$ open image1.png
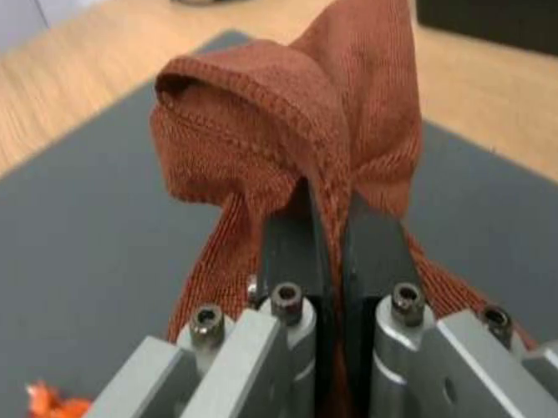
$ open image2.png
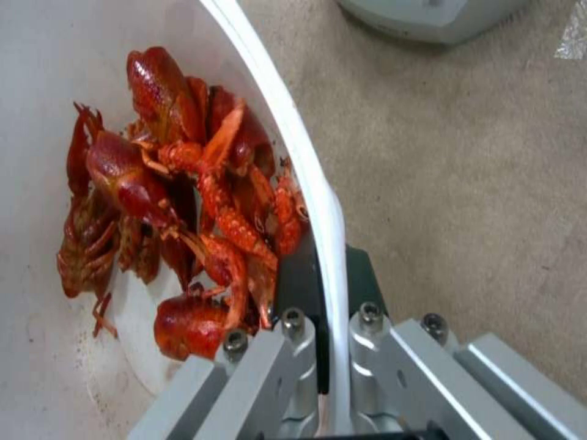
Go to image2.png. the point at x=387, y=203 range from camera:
0.74 meters.
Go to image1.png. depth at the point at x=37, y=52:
0.62 meters.
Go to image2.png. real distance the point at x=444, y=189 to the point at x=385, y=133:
0.17 meters.
